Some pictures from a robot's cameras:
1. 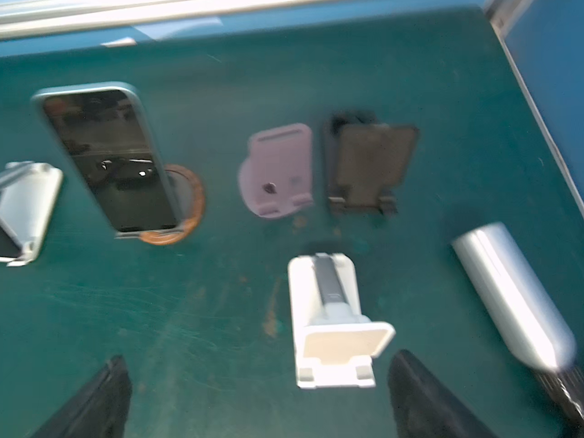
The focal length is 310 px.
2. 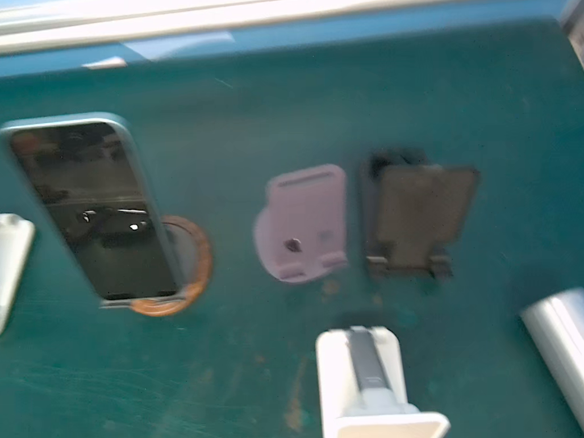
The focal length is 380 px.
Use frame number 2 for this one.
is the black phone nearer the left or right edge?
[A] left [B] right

A

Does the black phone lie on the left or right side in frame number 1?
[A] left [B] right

A

